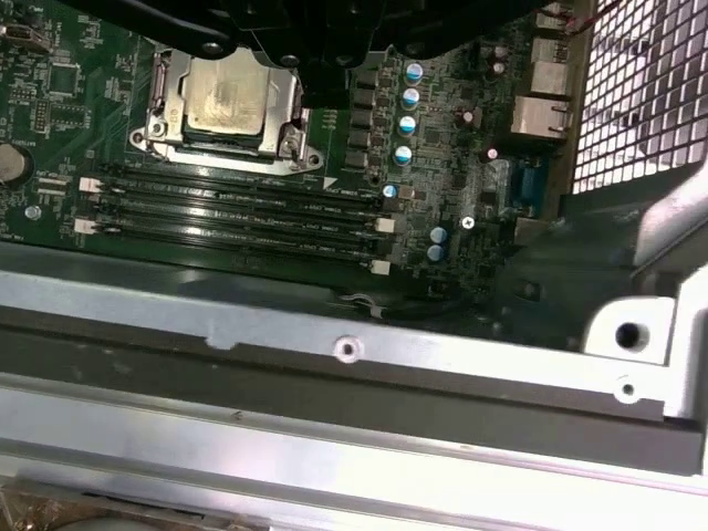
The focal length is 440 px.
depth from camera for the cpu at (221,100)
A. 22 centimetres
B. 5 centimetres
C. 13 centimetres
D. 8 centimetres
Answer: A.
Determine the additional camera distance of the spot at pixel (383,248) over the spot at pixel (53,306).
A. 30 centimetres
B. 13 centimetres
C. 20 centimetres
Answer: B.
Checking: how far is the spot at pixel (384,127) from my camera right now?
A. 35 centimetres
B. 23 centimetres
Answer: B.
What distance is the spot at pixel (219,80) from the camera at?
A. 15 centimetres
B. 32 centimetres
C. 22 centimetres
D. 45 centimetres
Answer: C.
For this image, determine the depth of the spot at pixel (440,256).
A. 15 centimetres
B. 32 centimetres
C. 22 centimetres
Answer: C.
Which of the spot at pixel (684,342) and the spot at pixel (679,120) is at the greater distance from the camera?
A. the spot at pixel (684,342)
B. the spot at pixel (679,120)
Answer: B.
